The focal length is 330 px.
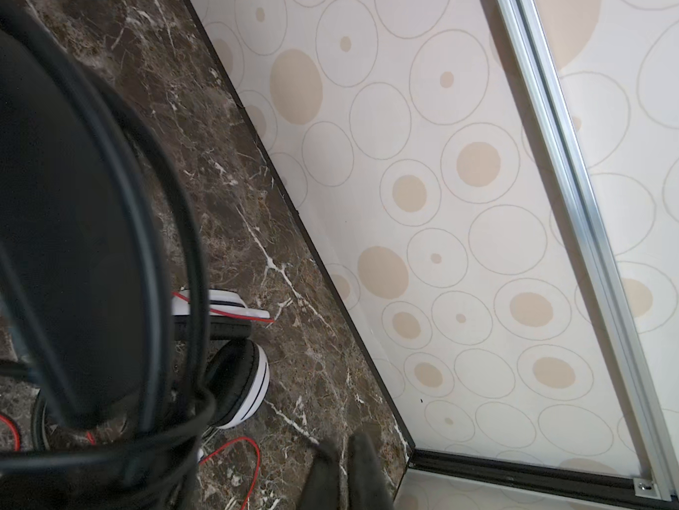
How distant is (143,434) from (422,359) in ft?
2.091

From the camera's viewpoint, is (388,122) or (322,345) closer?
(388,122)

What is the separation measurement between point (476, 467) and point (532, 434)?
0.483 feet

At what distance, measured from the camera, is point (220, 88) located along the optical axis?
56.0cm

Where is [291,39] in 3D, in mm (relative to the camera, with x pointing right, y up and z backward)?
(-75, 314, -527)

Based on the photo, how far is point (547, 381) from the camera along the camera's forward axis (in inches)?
21.15

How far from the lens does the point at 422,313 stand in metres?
0.615

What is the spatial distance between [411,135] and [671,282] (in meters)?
0.369

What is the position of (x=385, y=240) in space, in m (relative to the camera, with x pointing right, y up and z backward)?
(0.082, 0.024, -0.591)

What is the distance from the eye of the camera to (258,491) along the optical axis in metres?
0.452

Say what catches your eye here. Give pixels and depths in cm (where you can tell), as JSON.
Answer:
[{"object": "white headset", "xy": [247, 384], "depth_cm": 37.1}, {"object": "black cable", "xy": [188, 255]}]

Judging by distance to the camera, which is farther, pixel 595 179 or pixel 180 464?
pixel 595 179

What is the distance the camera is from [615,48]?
342 millimetres

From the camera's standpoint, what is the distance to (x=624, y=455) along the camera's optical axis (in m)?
0.519

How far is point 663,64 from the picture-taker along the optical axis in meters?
0.329

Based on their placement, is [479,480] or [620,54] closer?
[620,54]

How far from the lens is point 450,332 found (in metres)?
0.600

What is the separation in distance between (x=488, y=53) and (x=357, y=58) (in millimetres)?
180
